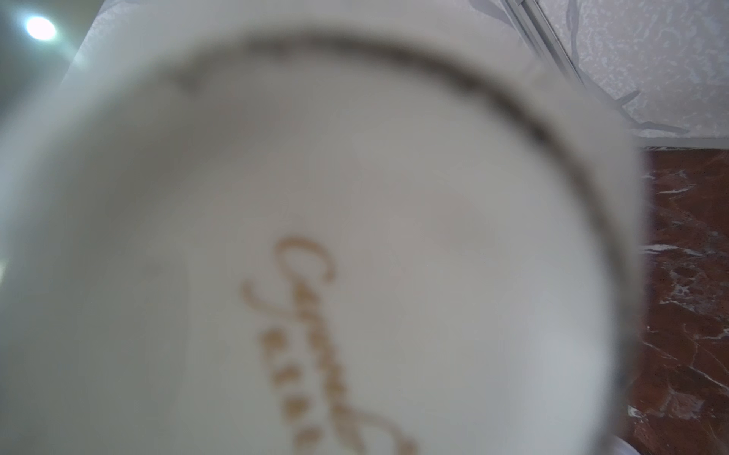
Prompt: how far is the spot at (644, 386) from the spot at (639, 336) in real life
Response: The distance is about 2.3 inches.

Prompt: From this vantage point, how far off is the spot at (644, 386)?
Response: 11.4 inches from the camera.

Prompt: How far does the spot at (626, 121) lie from the point of view of this shot?
Response: The camera is 20.8 inches from the spot at (626, 121).

Prompt: Is the separation between the spot at (59, 134) and the camera under 1 inch?
Response: No.

Prompt: Can you tell me which is farther away, the spot at (626, 139) or the spot at (639, 336)?
Response: The spot at (626, 139) is more distant.

Prompt: Give me the range from the camera to the spot at (521, 47).
Response: Roughly 21.8 inches.

Prompt: Depth to the spot at (648, 356), please.
Response: It's 11.9 inches away.

